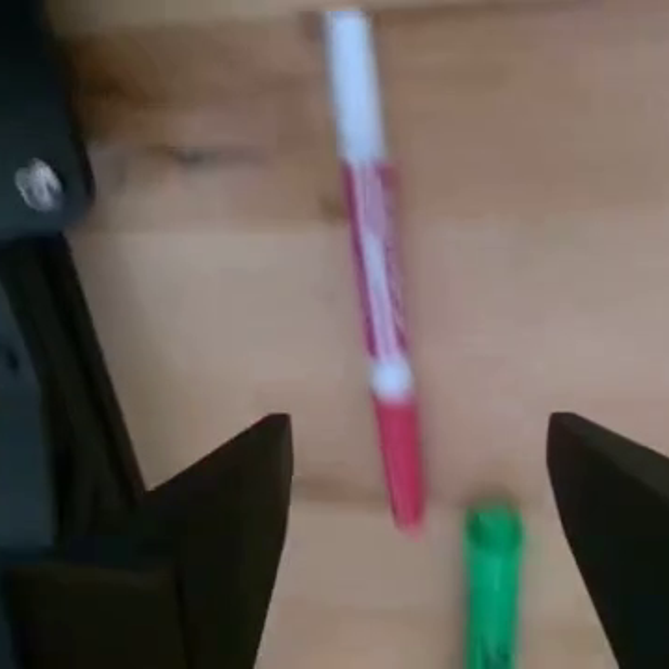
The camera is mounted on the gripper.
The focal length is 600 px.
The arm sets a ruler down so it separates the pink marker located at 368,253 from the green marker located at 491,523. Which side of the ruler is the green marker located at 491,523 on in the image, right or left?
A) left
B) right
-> B
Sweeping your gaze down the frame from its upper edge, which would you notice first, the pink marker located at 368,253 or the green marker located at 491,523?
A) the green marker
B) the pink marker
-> B
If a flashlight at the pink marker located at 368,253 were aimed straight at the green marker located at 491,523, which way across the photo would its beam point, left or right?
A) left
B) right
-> B
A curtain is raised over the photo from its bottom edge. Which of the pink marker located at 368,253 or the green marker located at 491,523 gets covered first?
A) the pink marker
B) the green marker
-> B
